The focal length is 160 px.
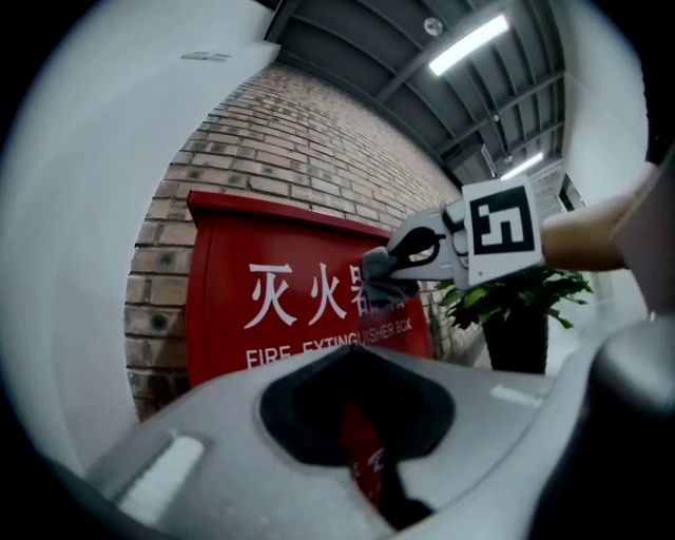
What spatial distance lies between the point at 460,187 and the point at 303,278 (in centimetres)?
382.3

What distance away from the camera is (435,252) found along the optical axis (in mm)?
175

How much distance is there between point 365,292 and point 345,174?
57.6 cm

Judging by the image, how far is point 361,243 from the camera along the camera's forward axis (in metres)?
0.23

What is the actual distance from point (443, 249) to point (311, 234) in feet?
0.51

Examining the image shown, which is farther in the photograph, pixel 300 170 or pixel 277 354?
pixel 300 170

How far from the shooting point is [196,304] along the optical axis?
104 millimetres

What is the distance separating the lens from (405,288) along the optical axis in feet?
0.73

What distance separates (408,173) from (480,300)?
3.514ft

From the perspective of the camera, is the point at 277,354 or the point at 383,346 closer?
the point at 277,354

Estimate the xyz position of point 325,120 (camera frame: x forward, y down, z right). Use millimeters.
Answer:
(699, -816, -105)

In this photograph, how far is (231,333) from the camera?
0.11 meters

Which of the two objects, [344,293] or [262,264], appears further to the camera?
[344,293]

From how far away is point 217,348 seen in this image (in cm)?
10.2

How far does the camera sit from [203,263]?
0.380ft

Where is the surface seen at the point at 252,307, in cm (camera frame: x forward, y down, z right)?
(12.9, 3.6, -8.2)

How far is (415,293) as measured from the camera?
0.752 ft

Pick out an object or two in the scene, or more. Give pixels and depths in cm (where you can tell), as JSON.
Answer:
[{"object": "brick wall", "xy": [307, 136], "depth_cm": 56.4}, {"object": "potted plant", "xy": [517, 290]}]
